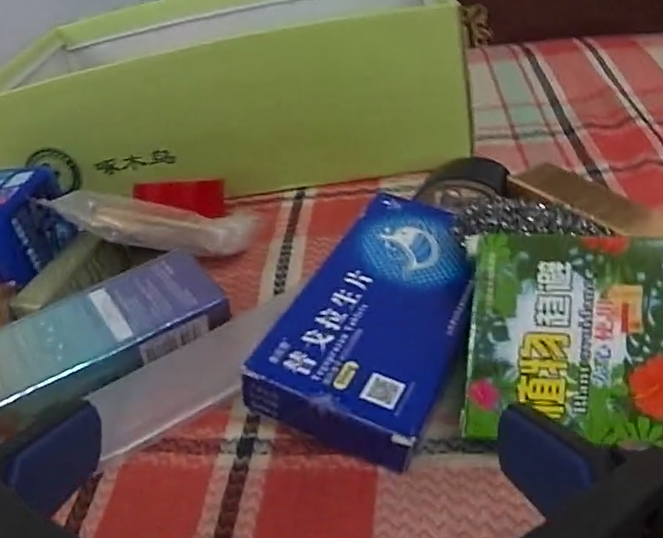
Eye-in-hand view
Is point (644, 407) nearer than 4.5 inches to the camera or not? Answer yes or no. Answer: No
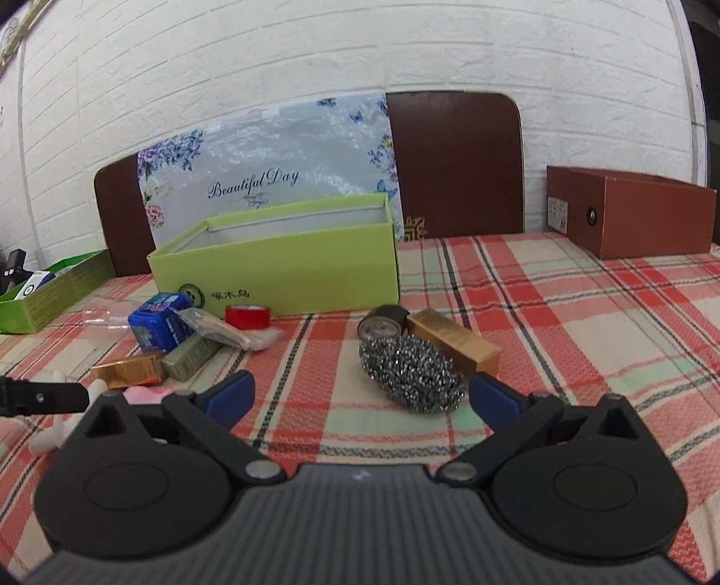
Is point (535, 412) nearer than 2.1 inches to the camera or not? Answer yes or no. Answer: No
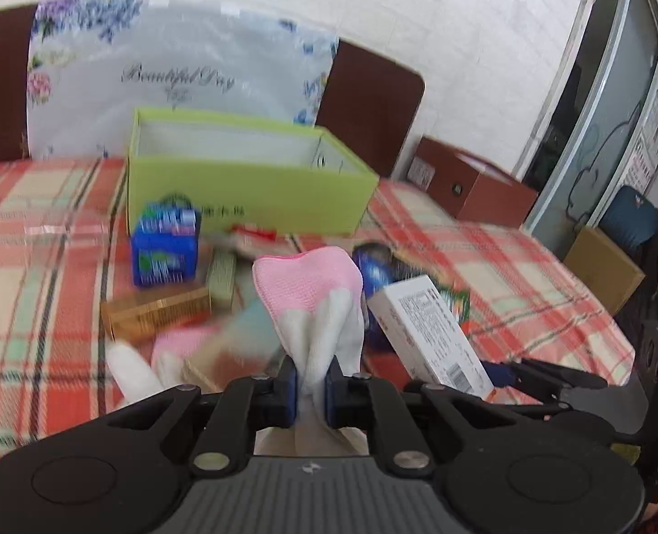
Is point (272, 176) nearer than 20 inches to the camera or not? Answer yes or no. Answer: Yes
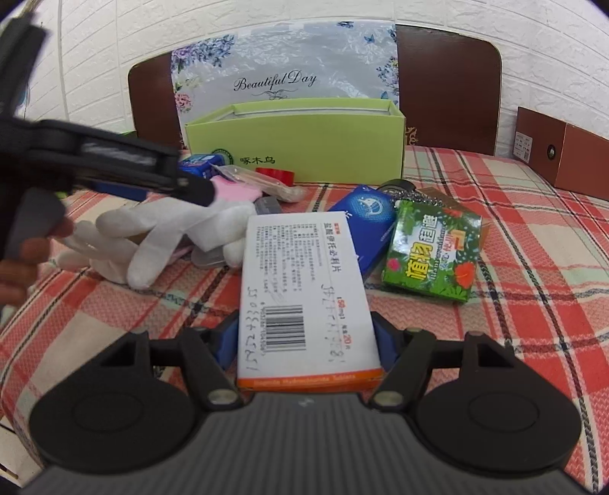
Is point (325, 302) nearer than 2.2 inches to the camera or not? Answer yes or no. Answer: No
